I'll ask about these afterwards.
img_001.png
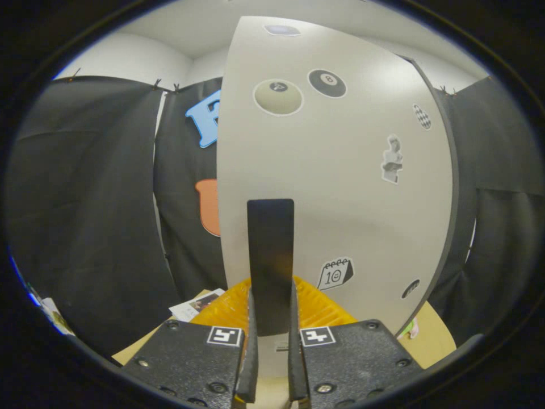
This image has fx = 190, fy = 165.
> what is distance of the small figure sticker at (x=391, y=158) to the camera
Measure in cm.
16.8
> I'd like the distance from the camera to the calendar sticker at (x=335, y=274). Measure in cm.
17.2
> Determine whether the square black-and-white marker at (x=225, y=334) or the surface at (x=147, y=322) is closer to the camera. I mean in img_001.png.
square black-and-white marker at (x=225, y=334)
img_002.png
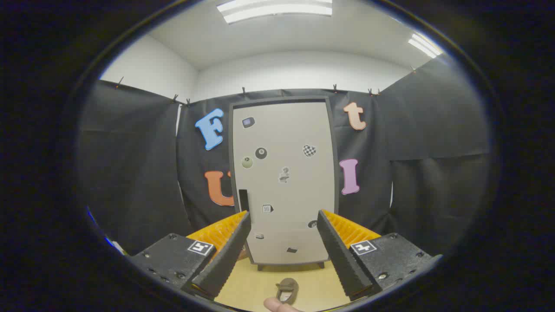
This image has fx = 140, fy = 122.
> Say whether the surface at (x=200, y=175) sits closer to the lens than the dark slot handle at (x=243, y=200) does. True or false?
False
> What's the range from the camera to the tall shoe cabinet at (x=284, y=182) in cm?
48.5
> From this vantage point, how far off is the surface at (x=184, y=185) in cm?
108.3
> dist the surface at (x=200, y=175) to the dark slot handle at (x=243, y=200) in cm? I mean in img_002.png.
82.2
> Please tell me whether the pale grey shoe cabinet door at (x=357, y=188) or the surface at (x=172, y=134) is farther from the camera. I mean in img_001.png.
surface at (x=172, y=134)
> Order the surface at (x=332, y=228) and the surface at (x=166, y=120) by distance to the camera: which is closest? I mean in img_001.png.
surface at (x=332, y=228)
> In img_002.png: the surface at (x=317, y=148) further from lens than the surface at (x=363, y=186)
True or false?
False
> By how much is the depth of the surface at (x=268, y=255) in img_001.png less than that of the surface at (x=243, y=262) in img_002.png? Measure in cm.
48.8
